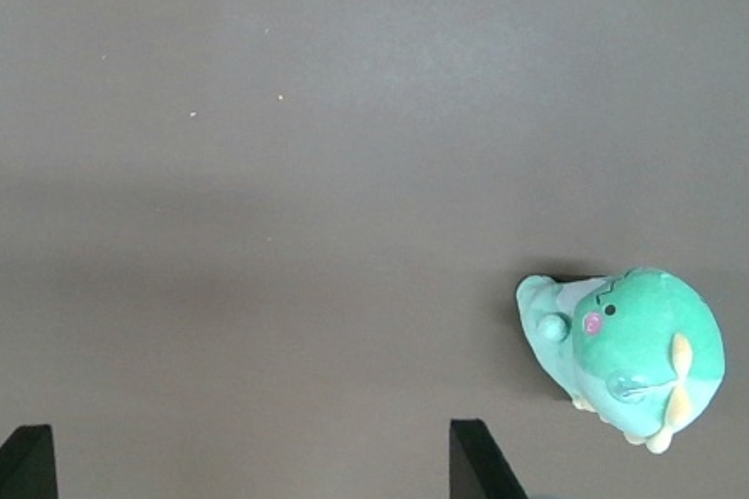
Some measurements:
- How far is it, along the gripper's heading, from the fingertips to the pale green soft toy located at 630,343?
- 11.8 in along the approach axis.
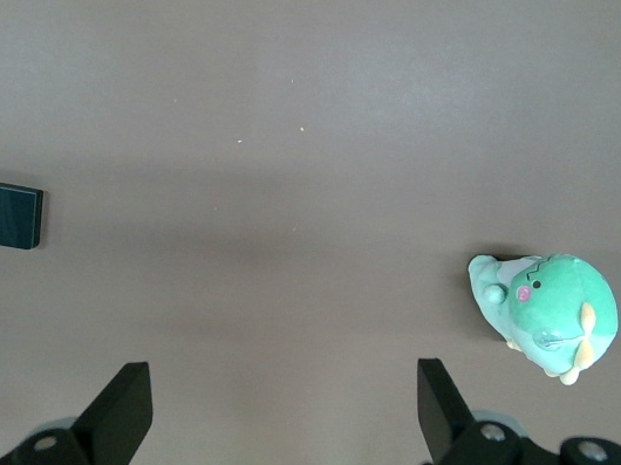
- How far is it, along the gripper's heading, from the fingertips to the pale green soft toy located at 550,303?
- 11.0 in along the approach axis.
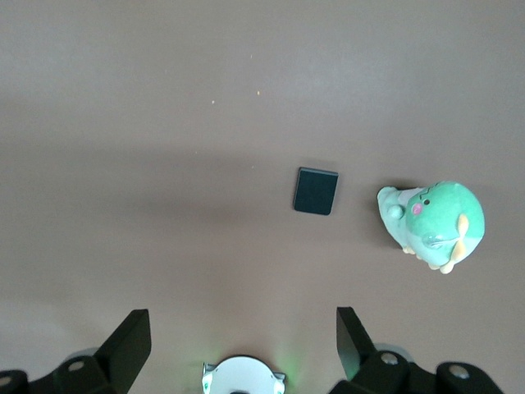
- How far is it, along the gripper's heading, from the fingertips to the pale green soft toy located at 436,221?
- 10.7 in along the approach axis.
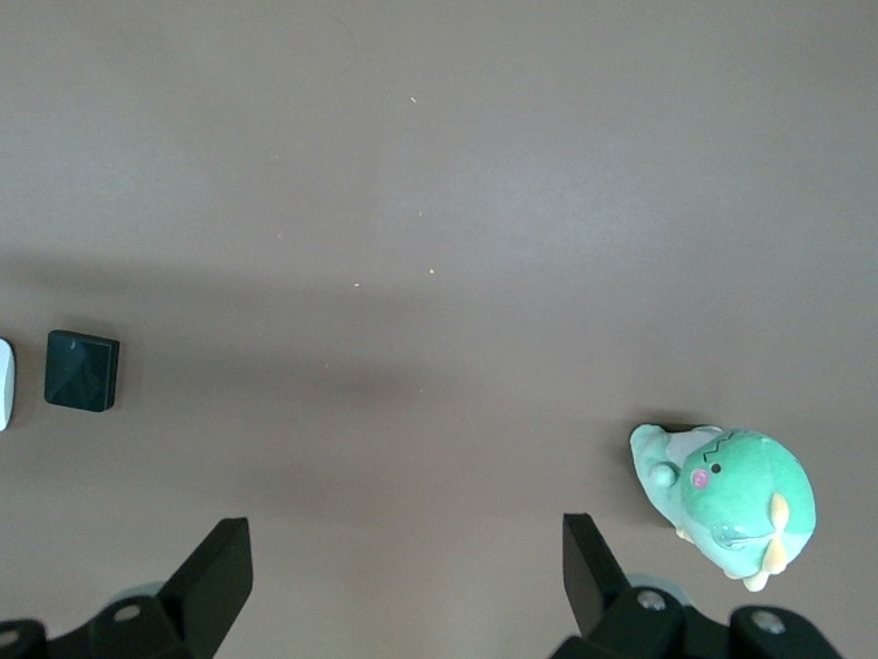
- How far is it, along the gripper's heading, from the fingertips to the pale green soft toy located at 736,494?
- 10.1 in along the approach axis.
